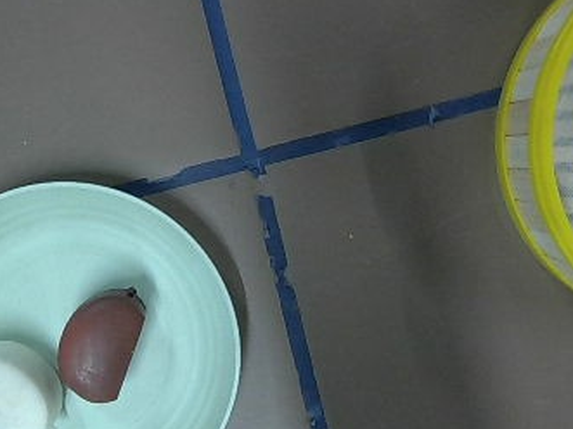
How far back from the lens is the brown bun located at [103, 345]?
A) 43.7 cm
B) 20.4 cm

A

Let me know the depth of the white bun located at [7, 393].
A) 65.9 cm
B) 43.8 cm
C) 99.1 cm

B

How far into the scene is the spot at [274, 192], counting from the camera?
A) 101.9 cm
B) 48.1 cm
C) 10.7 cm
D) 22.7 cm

B

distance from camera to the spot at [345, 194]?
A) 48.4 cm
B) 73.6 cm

A

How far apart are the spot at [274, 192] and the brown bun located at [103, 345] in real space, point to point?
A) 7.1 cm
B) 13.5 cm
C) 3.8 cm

B

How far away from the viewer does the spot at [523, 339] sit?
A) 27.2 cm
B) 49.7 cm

B

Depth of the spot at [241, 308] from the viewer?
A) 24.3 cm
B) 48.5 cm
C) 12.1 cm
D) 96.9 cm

B

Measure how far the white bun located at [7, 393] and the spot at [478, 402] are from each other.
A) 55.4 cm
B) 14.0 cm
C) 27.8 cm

C

